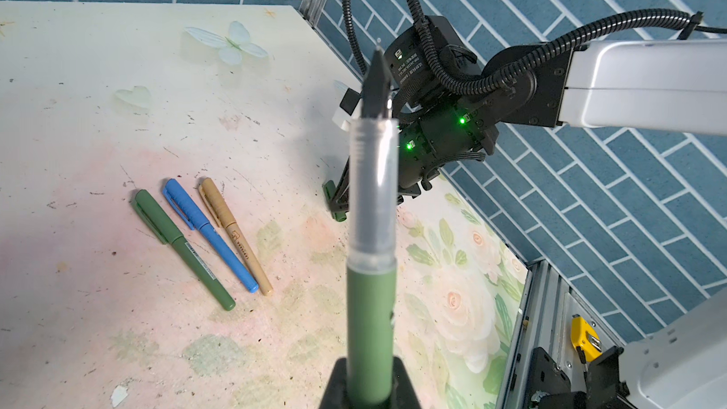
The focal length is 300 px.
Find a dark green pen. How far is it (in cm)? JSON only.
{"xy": [146, 206], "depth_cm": 28.2}
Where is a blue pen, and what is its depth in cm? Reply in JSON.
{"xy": [176, 194], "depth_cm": 30.0}
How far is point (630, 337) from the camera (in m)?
0.594
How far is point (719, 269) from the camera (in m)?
0.476
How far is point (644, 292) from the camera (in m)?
0.549
